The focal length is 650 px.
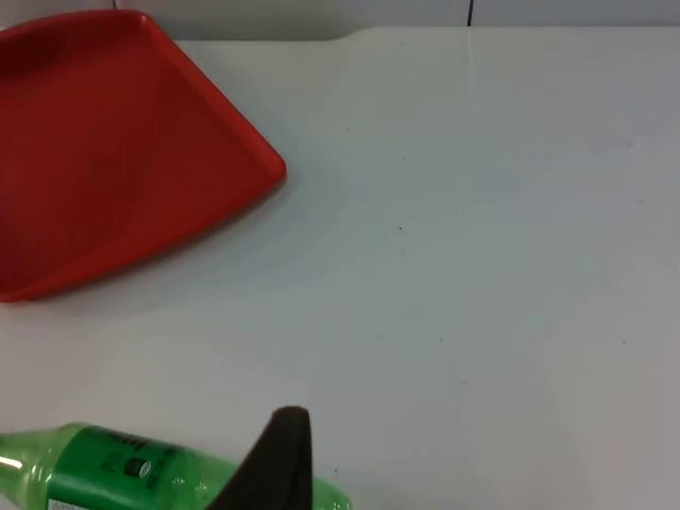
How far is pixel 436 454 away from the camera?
0.402 metres

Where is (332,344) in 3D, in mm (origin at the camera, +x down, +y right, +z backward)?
(50, -5, -457)

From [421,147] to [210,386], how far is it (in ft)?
0.964

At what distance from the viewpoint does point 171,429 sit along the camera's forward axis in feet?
1.381

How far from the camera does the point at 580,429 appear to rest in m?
0.409

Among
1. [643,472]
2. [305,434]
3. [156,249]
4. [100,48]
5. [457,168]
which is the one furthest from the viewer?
[100,48]

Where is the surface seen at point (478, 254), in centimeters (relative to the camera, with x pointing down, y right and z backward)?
(-1.5, 10.9, -50.5)

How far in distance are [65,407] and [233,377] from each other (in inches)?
4.39

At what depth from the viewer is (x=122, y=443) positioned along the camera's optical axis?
36.9 centimetres

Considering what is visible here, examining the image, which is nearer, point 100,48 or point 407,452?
point 407,452

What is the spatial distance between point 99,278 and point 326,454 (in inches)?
9.13

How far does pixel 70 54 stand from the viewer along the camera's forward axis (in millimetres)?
707

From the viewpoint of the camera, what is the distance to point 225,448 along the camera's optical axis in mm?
411

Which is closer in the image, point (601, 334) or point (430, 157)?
point (601, 334)

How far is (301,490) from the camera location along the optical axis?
9.5cm

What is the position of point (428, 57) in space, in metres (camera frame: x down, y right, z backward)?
(-0.227, 0.094, -0.684)

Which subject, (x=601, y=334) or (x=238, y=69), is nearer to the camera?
(x=601, y=334)

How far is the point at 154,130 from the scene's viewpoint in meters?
0.623

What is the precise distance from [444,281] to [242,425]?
0.184m

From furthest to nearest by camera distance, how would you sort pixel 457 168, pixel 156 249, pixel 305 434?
pixel 457 168 → pixel 156 249 → pixel 305 434

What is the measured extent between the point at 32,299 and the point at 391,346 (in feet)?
0.902

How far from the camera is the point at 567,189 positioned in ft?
1.797

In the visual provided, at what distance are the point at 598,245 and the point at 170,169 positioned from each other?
369mm
